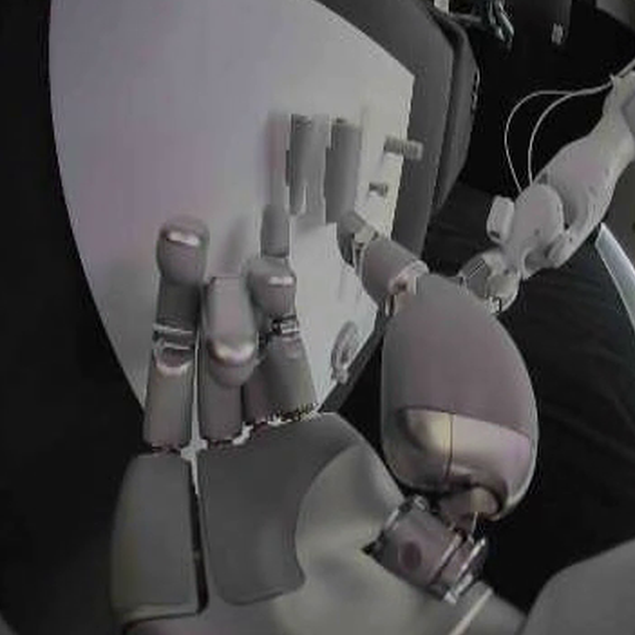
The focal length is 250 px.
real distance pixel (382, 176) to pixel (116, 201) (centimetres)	27
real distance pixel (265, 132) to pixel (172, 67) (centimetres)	6
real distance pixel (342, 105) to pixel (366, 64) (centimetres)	5
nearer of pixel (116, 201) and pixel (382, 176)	pixel (116, 201)
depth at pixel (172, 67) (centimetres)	7
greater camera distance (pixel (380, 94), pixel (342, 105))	pixel (380, 94)
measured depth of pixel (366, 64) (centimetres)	17
